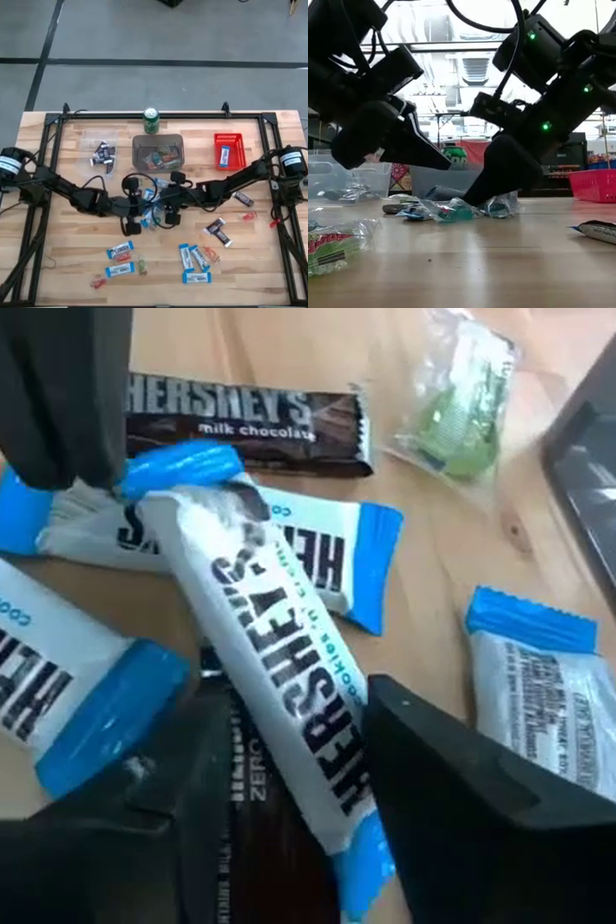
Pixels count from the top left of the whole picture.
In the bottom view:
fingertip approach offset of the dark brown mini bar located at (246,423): 5.5 cm
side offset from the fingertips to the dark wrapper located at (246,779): 1.2 cm to the left
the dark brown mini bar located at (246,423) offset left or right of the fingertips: 1.3 cm to the left
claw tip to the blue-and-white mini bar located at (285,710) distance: 1.2 cm
